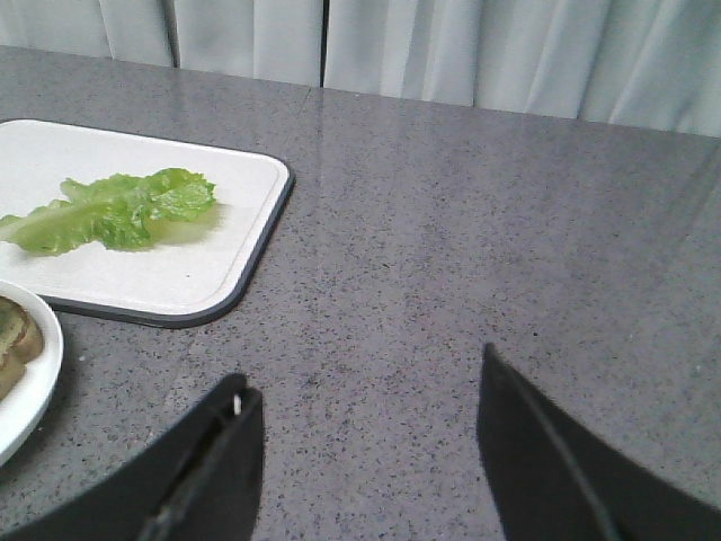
I'd like to know which is nearer the camera: the surface at (261, 69) or the surface at (473, 203).
The surface at (473, 203)
If I'm looking through this camera, how far away is the surface at (457, 384)?
Around 364 mm
Please compare the surface at (516, 105) and the surface at (545, 211) and say which is nearer to the camera.
The surface at (545, 211)
How far from the surface at (245, 290) is the surface at (457, 384)?
Around 167 mm
Looking at this photo, what's the depth of the surface at (376, 86)?
Around 734 mm
